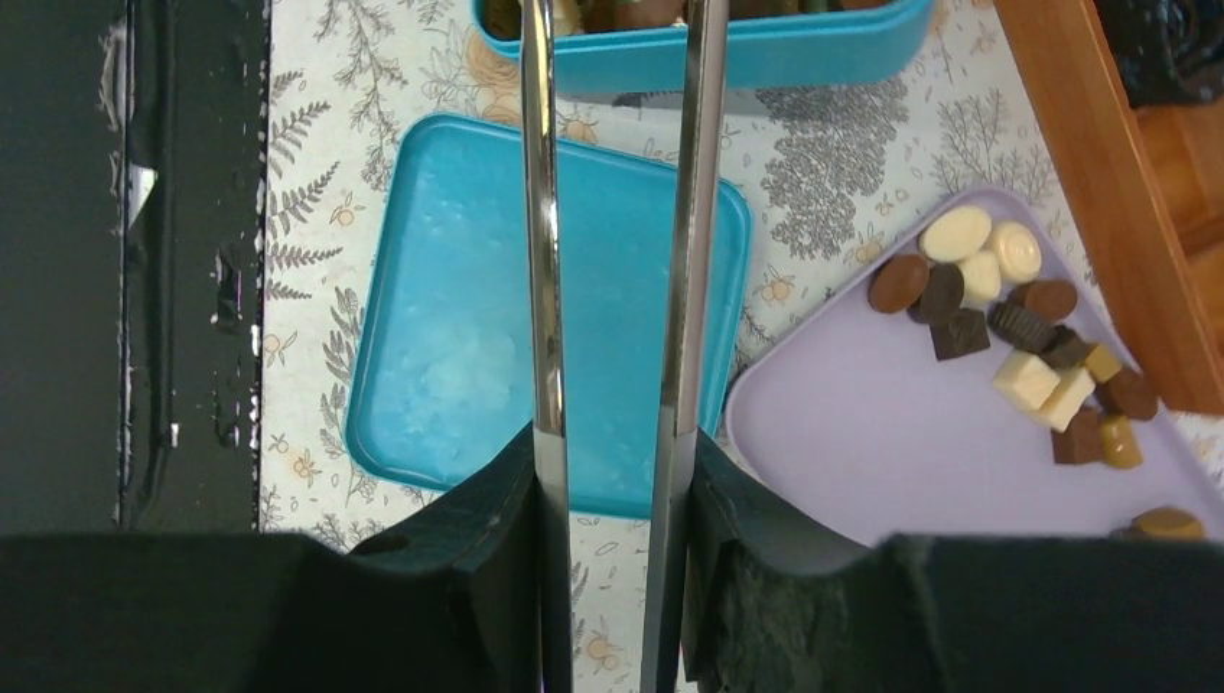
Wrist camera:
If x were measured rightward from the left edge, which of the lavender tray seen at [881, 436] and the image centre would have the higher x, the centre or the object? the object
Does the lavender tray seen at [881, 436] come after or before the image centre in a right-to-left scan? before
